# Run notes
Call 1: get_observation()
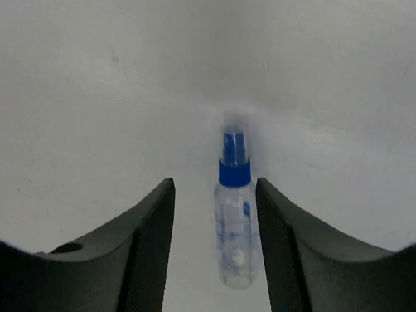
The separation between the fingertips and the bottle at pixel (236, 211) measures 10.5 cm.
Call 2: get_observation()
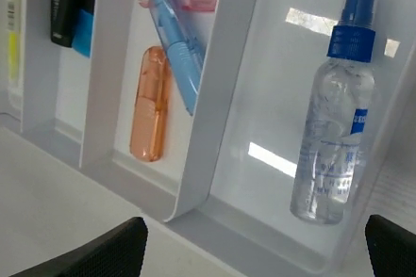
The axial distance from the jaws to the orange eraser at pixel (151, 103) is 13.0 cm.
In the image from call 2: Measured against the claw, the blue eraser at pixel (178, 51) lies left.
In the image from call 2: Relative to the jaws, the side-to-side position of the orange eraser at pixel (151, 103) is 7.9 cm left.
